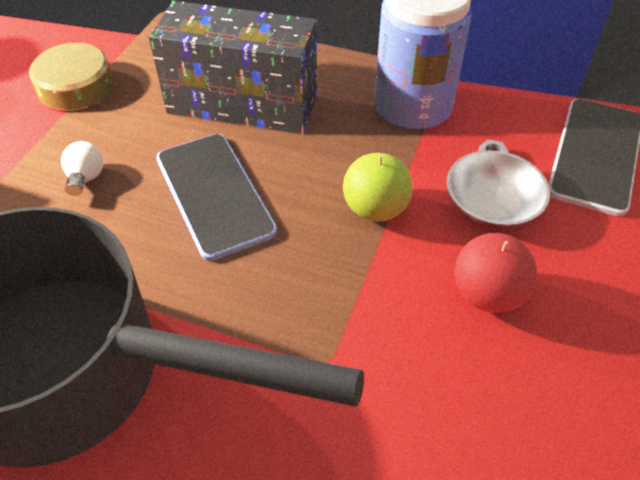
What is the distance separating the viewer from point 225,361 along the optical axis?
0.399 meters

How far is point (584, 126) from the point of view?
0.687 metres

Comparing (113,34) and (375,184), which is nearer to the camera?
(375,184)

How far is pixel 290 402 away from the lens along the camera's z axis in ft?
1.637

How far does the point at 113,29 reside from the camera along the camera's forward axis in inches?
83.10

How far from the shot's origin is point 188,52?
2.098 ft

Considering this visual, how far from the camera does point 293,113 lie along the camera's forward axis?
67.0cm

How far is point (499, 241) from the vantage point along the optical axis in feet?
1.712

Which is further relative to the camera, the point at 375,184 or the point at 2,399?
the point at 375,184

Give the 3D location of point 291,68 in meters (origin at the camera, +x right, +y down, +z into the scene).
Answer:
(-0.028, -0.166, 0.627)

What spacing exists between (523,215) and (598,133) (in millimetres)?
153

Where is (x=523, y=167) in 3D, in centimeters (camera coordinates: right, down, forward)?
(19.8, -7.1, 63.0)

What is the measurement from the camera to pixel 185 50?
2.095ft

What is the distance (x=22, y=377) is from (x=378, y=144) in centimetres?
40.0

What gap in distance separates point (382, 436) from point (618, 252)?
11.22 inches

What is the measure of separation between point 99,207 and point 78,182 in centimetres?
3.0

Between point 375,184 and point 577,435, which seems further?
point 375,184

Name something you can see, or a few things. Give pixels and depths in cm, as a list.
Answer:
- bowl (498, 188): 63.6 cm
